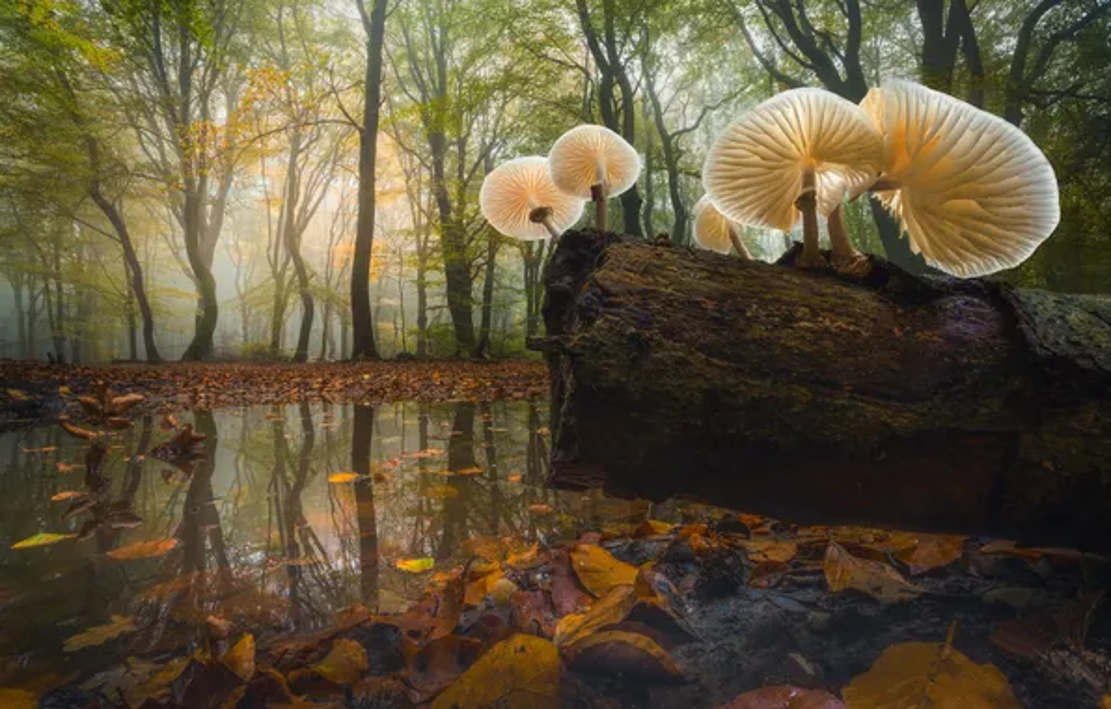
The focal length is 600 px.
The range from the camera to the mossy log at (830, 394) is 226 millimeters.
The spot at (582, 422) appears at a camera distance of 217 millimeters.
The range from the camera to the spot at (834, 459) is 224 millimeters.
